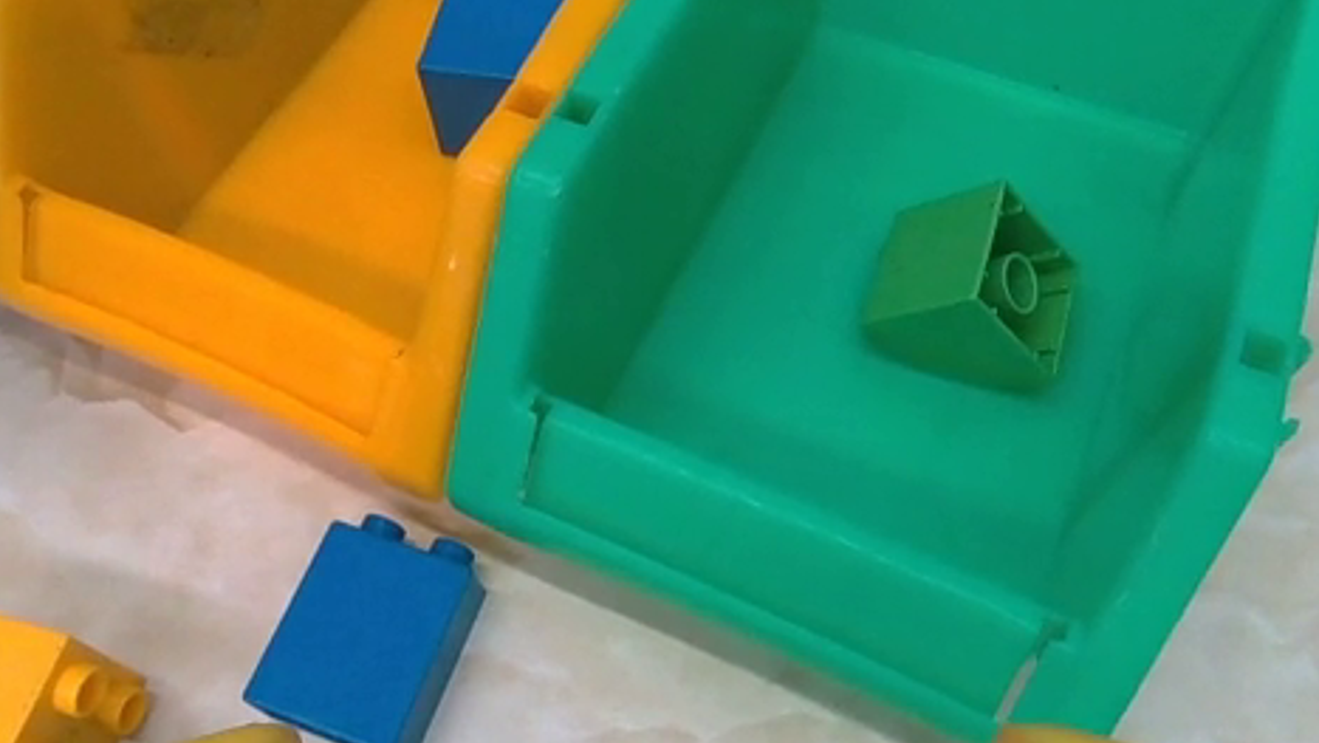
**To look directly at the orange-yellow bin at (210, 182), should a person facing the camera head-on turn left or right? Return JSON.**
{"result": "right"}

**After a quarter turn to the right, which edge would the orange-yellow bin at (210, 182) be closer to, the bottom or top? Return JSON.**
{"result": "top"}

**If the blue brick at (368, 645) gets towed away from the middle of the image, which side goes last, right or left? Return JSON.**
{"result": "right"}

